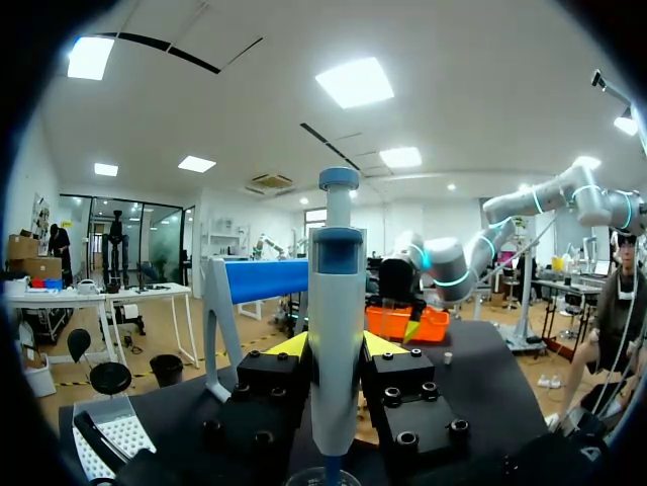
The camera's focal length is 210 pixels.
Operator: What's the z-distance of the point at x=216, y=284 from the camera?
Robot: That's 0.9 feet.
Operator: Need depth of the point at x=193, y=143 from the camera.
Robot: Depth: 7.6 feet.
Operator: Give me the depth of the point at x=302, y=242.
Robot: 12.7 feet, roughly.
